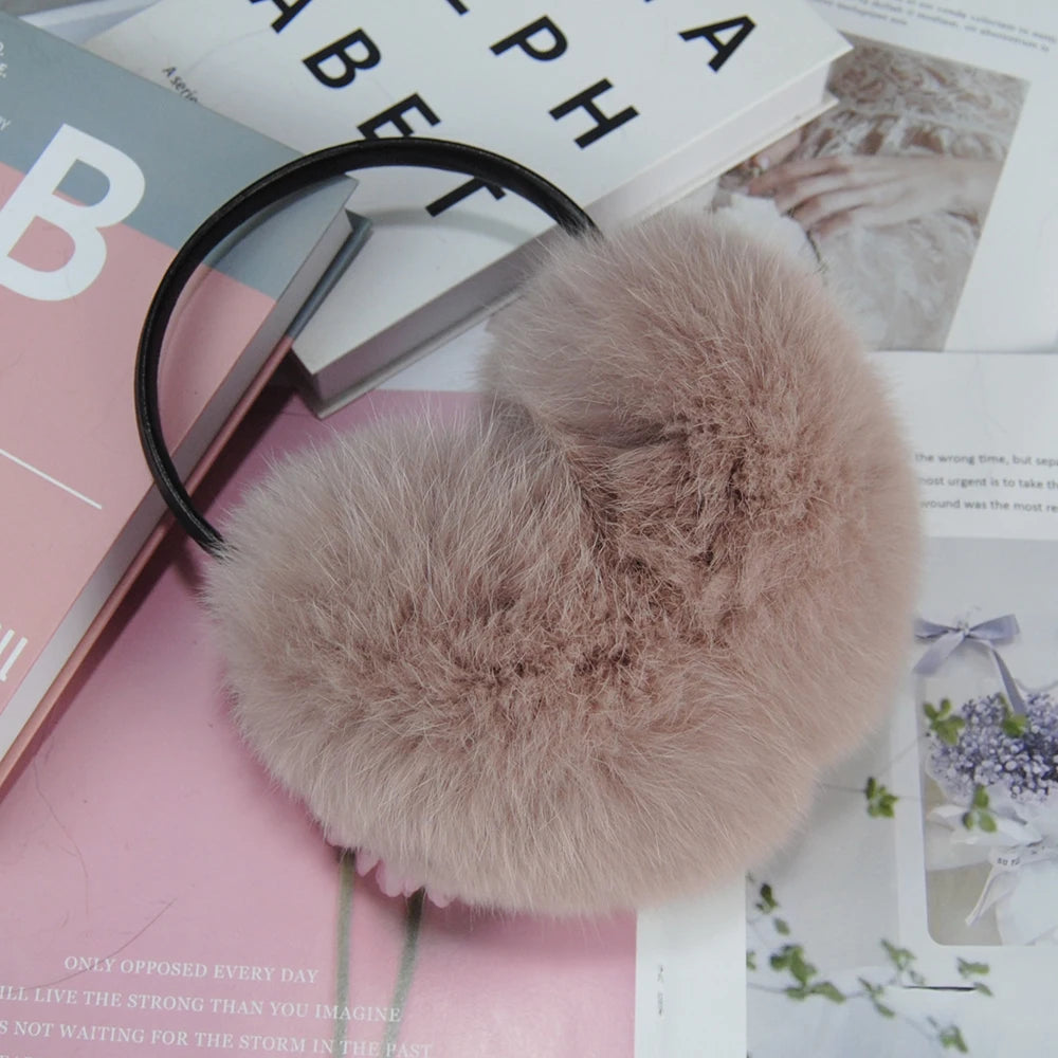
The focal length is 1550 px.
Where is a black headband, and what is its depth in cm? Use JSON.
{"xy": [259, 203], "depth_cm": 41.6}
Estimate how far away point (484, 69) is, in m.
0.472
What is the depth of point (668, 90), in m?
0.473
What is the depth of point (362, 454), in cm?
36.5
